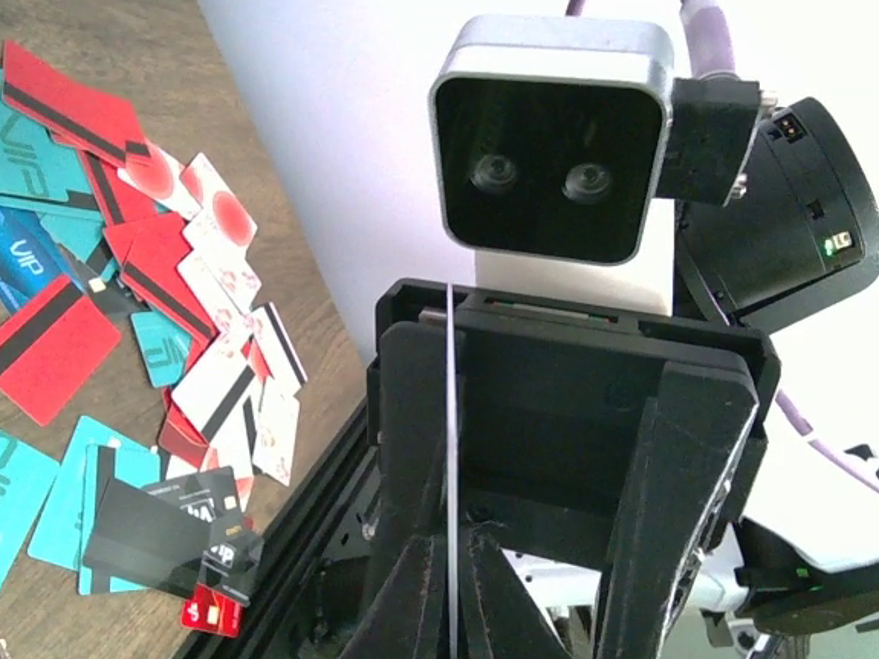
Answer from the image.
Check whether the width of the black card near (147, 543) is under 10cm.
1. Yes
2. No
1.
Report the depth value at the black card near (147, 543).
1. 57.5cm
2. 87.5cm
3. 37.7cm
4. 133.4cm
3.
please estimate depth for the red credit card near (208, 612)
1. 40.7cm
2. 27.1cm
1.
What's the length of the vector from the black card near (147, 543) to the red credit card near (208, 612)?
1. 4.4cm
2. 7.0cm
2.
